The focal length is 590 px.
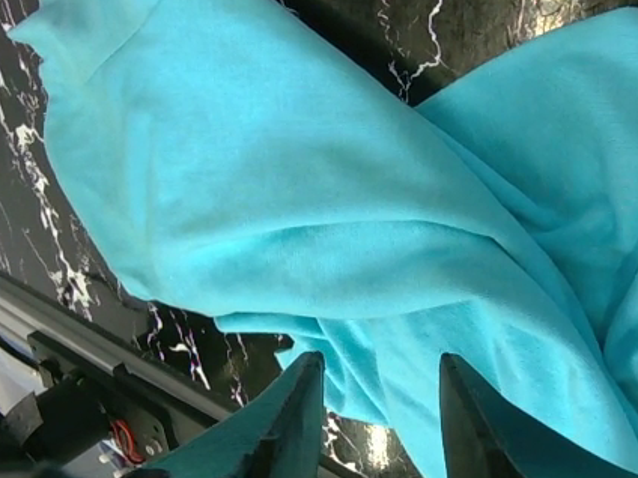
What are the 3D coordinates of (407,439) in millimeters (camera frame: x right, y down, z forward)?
(40, 91, 259)

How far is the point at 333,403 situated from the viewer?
30.0 centimetres

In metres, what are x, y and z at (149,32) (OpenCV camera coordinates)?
(-0.069, -0.085, 0.260)

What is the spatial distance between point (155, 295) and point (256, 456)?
0.919 feet

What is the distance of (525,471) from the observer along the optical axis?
0.231ft

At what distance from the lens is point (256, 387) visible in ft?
1.209

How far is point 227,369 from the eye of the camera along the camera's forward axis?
15.06 inches

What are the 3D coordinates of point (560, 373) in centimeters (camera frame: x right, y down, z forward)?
(7.5, 4.2, 17.3)

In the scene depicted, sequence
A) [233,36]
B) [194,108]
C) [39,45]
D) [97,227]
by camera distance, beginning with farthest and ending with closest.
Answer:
[97,227]
[39,45]
[194,108]
[233,36]

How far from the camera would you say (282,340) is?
33.0cm

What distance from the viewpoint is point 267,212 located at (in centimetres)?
22.9

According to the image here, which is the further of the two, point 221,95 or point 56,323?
point 56,323

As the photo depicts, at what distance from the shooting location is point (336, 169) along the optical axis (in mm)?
209

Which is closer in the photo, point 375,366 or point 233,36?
point 233,36

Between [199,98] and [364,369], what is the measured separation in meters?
0.139

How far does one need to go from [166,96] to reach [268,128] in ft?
0.196

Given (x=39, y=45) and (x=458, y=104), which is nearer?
(x=458, y=104)

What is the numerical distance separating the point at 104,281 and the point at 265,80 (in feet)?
0.888

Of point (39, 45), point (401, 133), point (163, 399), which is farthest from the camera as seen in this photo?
point (163, 399)

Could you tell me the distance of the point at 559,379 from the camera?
17.6 centimetres

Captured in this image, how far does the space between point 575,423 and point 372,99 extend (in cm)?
12.5

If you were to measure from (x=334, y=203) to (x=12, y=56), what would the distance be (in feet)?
0.951

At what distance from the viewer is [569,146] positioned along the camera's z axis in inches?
6.98
